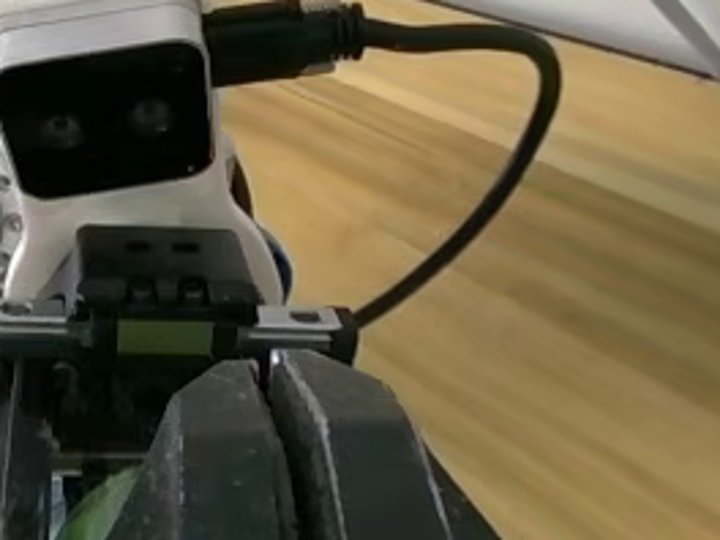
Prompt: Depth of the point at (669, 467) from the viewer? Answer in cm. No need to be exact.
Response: Looks like 36 centimeters.

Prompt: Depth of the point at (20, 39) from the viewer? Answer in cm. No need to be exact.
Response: Looks like 20 centimeters.

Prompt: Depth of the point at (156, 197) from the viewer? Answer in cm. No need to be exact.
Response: Looks like 23 centimeters.

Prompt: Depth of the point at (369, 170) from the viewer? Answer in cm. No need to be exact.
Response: Looks like 50 centimeters.

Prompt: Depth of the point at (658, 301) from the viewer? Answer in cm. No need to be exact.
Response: Looks like 39 centimeters.

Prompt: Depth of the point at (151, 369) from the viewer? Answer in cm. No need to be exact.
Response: Looks like 21 centimeters.

